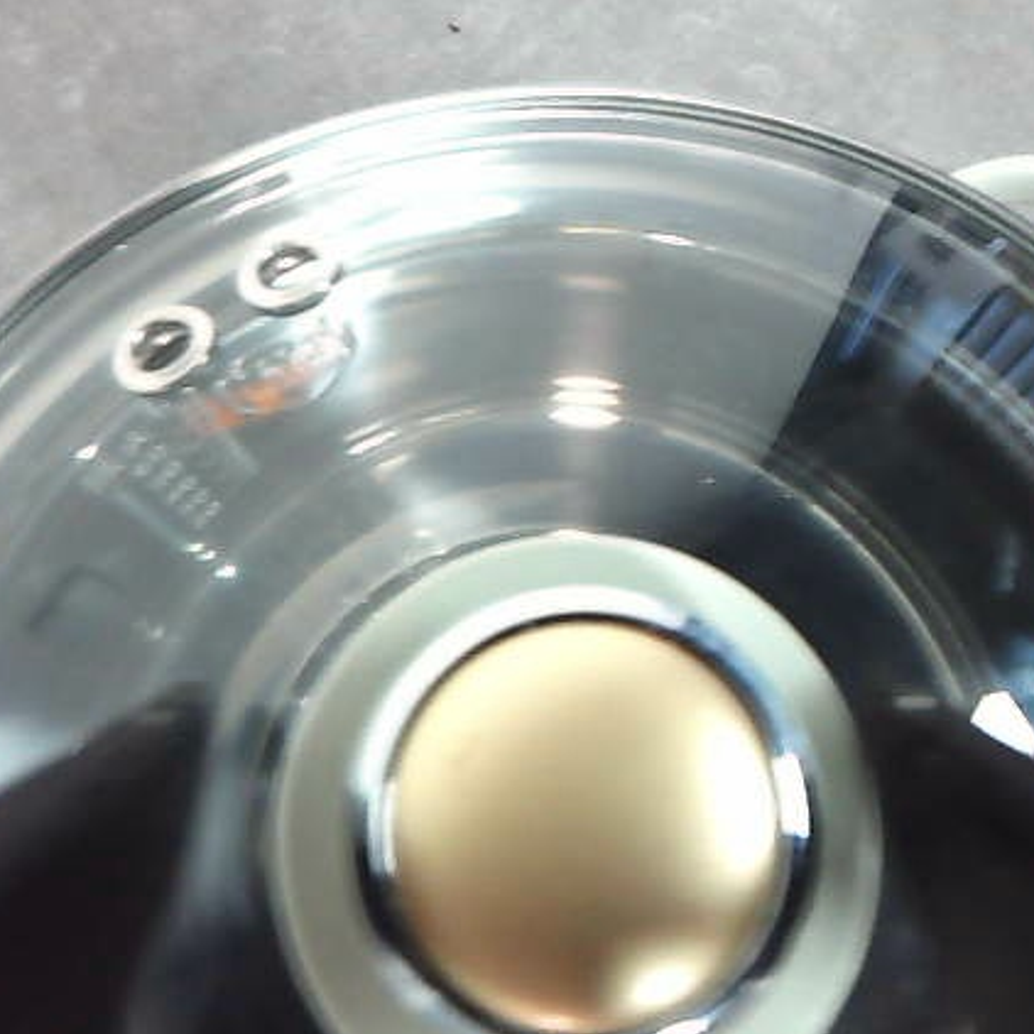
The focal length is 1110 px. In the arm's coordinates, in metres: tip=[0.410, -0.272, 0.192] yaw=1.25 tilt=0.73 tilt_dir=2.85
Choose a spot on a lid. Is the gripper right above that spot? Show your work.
Lid: at (447, 361)
Where the gripper would land: (536, 711)
Offset right in the image ≈ -0.017 m
Offset up in the image ≈ 0.070 m
Image right, in the arm's axes = (cos(yaw), sin(yaw)) = (cos(1.25), sin(1.25)) = (0.315, 0.949)
Image up, in the arm's axes = (-sin(yaw), cos(yaw)) = (-0.949, 0.315)
Move = offset right · image right + offset up · image up = -0.017 · (0.315, 0.949) + 0.070 · (-0.949, 0.315) = (-0.072, 0.006) m
New position = tip + move = (0.410, -0.272) + (-0.072, 0.006) = (0.338, -0.266) m
Distance to move = √((-0.072)² + 0.006²) = 0.072 m
Lined up (within 0.02 m)? 0.072 ≥ 0.02, so no
